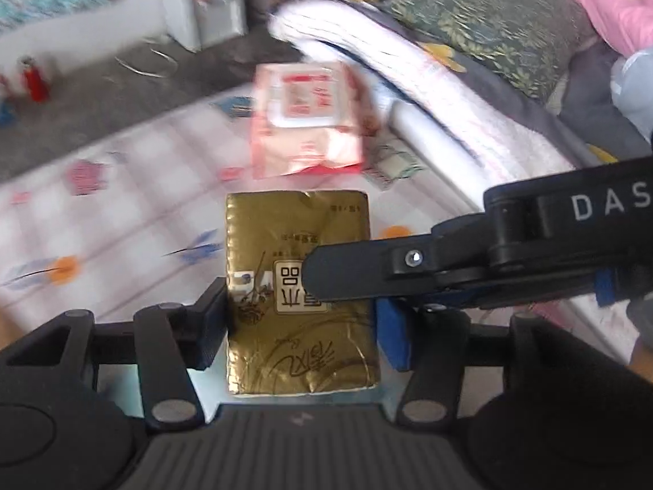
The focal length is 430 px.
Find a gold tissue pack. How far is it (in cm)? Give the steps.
Location: (300, 290)
Edge pixels: (300, 191), (303, 393)
Size in the image = √((303 − 300)² + (393 − 191)²) = 202 px
Real size ≈ 6.7 cm
Depth = focal length × real size ÷ size in the image = 430 × 6.7 ÷ 202 = 14.3 cm
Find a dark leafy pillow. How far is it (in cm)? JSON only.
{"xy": [496, 28], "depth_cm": 51.1}
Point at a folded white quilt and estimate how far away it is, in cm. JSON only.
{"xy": [410, 68], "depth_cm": 46.9}
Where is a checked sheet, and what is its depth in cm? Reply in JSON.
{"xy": [115, 210], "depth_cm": 44.7}
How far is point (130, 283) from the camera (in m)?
0.383
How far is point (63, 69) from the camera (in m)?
1.591
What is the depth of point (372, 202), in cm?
43.6
